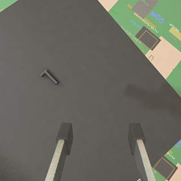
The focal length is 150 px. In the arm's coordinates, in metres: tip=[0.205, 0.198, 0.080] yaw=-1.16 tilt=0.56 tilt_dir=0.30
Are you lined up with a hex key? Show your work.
Hex key: pixel (49, 76)
Where the gripper would land: (95, 117)
Error right in the image ≈ -0.089 m
Error up in the image ≈ 0.080 m
Image right, in the arm's axes = (cos(yaw), sin(yaw)) = (cos(-1.16), sin(-1.16)) = (0.399, -0.917)
Image up, in the arm's axes = (-sin(yaw), cos(yaw)) = (0.917, 0.399)
Move = error right × image right + error up × image up = -0.089 × (0.399, -0.917) + 0.080 × (0.917, 0.399) = (0.038, 0.114) m
Goal = tip + move = (0.205, 0.198) + (0.038, 0.114) = (0.243, 0.312) m
Length of the move = √(0.038² + 0.114²) = 0.120 m
Lined up (within 0.02 m)? 0.120 ≥ 0.02, so no
